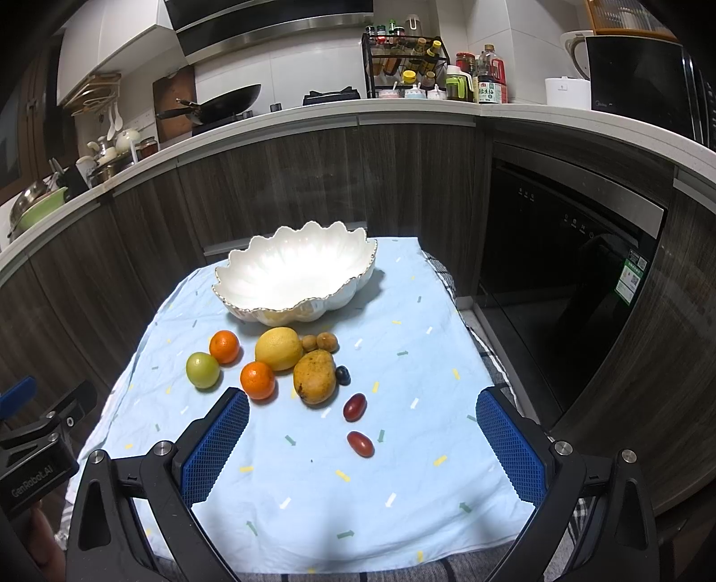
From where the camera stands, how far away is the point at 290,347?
31.7 centimetres

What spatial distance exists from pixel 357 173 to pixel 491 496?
79.8 cm

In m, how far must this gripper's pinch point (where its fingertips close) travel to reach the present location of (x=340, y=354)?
0.225

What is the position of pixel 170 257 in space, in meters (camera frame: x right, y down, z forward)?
(-0.718, -0.194, 0.839)

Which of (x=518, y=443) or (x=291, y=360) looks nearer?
(x=518, y=443)

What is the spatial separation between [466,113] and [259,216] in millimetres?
706

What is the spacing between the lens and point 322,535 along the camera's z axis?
173 millimetres

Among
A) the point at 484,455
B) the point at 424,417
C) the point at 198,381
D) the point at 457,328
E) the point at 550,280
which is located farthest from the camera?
the point at 550,280

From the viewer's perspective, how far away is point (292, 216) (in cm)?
80.5

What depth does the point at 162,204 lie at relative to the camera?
2.335 feet

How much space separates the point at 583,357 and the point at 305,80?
1.445 meters

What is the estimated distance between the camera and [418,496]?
197 mm

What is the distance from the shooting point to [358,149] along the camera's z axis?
0.691m

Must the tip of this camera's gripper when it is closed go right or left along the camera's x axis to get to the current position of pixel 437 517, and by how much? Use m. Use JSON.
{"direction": "right", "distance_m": 0.062}

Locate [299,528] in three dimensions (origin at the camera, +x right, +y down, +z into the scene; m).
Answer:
(-0.054, 0.189, 0.178)

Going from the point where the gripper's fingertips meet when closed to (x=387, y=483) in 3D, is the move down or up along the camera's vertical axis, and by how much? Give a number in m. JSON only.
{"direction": "down", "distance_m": 0.120}

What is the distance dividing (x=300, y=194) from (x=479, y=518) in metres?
0.842

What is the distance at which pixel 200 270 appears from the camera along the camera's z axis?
1.896 feet

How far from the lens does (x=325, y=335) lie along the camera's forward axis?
35.0 cm

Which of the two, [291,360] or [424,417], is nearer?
[424,417]

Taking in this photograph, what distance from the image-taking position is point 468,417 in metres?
0.256

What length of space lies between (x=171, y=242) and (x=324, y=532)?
1006 mm

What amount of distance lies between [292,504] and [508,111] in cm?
83.5

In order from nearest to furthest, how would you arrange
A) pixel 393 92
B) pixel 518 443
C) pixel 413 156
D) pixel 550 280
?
pixel 518 443, pixel 550 280, pixel 413 156, pixel 393 92

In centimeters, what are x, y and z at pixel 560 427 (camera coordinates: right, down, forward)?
(47.7, 28.4, 49.5)

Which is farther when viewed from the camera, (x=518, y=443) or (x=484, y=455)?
(x=484, y=455)

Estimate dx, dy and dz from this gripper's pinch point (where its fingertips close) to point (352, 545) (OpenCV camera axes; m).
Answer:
(-0.009, 0.156, 0.034)
